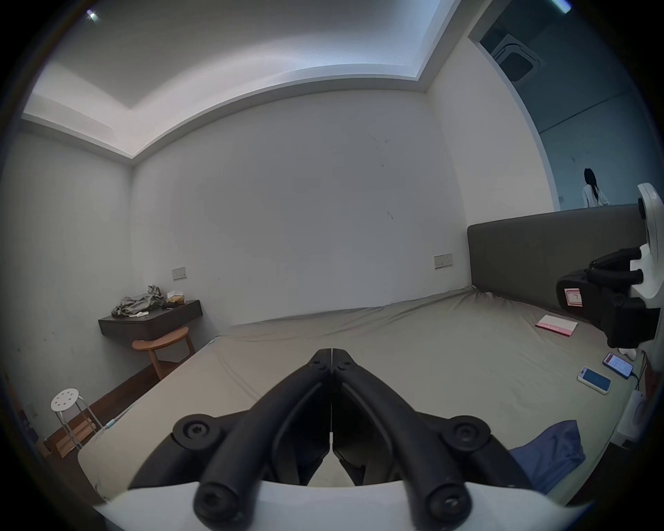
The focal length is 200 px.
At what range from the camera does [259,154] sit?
1.320 m

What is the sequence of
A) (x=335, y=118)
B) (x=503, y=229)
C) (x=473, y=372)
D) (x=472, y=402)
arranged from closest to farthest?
(x=472, y=402), (x=473, y=372), (x=503, y=229), (x=335, y=118)

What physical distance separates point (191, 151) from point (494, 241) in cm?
257.1

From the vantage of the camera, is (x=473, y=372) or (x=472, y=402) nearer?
(x=472, y=402)

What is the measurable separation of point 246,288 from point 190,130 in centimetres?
163.7

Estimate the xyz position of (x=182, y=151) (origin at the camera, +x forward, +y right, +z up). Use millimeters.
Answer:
(1300, -1434, 1094)

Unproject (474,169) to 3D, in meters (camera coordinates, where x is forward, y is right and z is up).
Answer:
(1.104, 1.061, 0.726)

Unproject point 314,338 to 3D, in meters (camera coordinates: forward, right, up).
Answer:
(1.022, -0.099, -0.395)

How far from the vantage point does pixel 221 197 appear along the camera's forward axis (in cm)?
134.3

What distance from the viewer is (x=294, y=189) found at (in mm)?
1344

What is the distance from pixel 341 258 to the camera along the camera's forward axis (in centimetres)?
137.8

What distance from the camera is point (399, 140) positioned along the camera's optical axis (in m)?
1.307

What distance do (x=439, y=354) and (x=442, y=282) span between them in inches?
34.92

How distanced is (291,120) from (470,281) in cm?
199.1

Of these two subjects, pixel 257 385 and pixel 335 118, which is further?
pixel 335 118

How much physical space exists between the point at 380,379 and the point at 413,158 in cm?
150.8

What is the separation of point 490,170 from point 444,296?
3.166 ft

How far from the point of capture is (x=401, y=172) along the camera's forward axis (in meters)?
1.329

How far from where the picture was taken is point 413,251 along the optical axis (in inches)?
54.06

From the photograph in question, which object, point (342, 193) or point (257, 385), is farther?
point (342, 193)

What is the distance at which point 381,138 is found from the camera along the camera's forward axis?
130.8cm

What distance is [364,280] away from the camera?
4.559ft

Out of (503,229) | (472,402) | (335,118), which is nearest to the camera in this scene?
(472,402)
